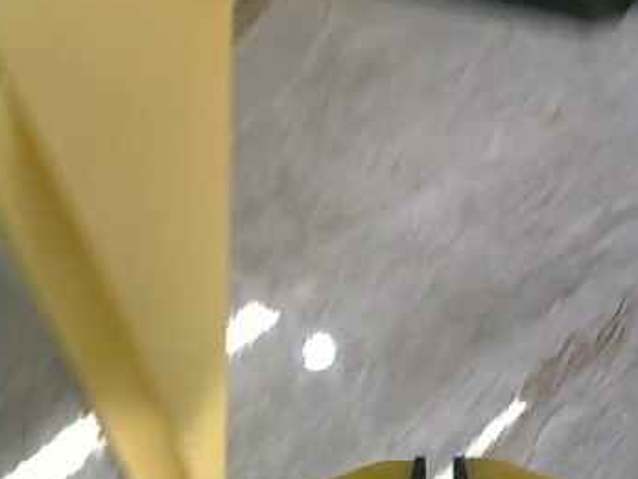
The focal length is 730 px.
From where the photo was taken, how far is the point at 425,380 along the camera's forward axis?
159 mm

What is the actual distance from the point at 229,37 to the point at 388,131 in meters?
0.038

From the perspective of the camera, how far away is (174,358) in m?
0.125

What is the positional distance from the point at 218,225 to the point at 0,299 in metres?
0.034

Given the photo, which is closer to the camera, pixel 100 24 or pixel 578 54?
pixel 100 24

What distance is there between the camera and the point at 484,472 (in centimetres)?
8.1

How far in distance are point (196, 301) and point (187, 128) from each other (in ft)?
0.094

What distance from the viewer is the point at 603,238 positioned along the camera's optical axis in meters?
0.194

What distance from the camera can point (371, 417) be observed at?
15.2cm

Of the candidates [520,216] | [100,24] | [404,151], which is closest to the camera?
[100,24]

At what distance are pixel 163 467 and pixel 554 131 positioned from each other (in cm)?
11.8

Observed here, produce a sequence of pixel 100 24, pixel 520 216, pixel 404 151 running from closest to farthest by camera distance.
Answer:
pixel 100 24, pixel 404 151, pixel 520 216

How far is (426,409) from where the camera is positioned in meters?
0.161

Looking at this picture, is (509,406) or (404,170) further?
(509,406)

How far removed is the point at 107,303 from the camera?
11.7 centimetres

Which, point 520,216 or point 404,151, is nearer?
point 404,151

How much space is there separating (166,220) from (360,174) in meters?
0.040

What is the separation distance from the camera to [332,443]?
0.146m

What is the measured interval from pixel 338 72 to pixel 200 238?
0.134 ft

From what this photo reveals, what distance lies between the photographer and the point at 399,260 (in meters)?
0.151

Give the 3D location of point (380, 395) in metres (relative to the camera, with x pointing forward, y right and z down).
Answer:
(0.152, 0.013, 0.033)

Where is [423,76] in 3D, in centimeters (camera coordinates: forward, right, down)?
(14.9, 2.2, -3.4)

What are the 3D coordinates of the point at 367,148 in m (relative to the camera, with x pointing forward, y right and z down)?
(0.143, 0.010, -0.018)
